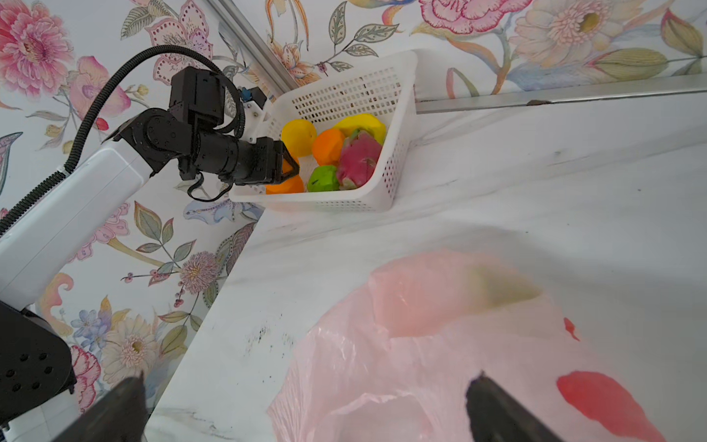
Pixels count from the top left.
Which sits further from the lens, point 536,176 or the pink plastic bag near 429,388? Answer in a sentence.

Of the pink plastic bag near 429,388 and point 536,176, the one with the larger depth is point 536,176.

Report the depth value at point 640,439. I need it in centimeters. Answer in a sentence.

Measured from the camera, point 640,439 is 17.9 cm away.

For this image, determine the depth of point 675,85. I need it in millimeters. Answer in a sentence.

From the viewpoint of this photo, point 675,85 is 429 mm away.

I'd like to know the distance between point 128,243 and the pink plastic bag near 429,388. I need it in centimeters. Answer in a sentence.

The direct distance between point 128,243 and the pink plastic bag near 429,388 works out to 60.9 cm.

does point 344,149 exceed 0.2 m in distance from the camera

yes

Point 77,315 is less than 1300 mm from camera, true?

yes

